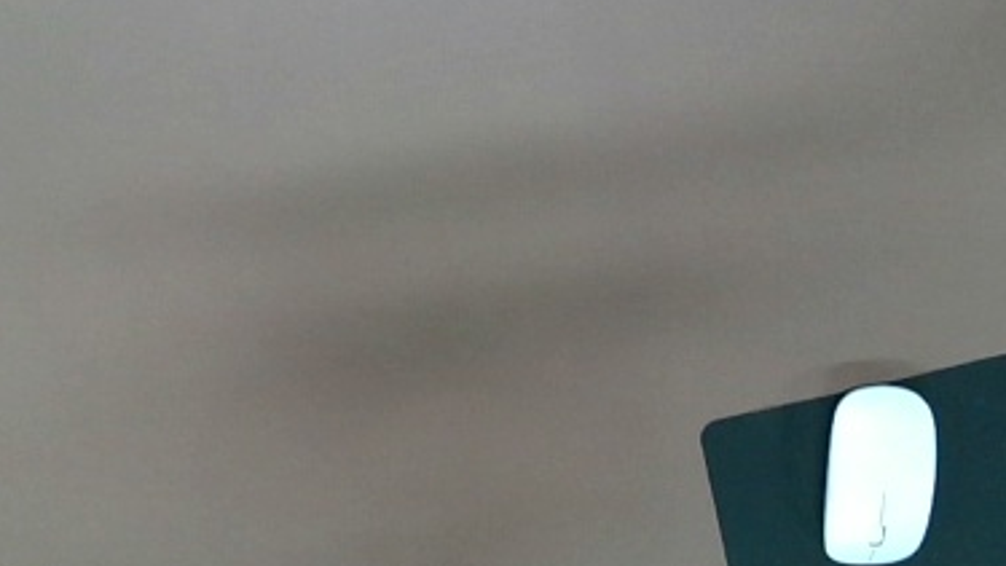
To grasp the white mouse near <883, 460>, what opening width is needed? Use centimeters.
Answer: Approx. 5.9 cm.
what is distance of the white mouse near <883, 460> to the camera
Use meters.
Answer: Approx. 0.576 m.
